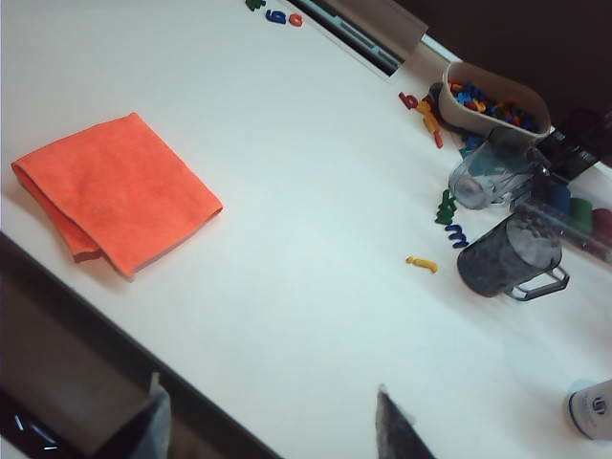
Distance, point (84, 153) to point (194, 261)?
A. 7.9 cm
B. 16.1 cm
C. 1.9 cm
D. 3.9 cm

B.

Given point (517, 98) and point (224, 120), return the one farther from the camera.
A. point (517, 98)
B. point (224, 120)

A.

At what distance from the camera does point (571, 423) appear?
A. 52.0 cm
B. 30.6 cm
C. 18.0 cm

A.

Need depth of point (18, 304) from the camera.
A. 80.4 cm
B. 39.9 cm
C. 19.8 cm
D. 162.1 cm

B.

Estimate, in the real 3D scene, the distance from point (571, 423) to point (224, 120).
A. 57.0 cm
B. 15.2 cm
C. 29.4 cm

A.

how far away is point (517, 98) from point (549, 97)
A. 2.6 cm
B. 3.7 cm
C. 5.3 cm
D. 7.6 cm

C.

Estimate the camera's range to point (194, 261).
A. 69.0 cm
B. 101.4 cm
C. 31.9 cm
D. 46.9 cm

D.

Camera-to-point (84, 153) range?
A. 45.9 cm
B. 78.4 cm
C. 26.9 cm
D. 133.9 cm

A.

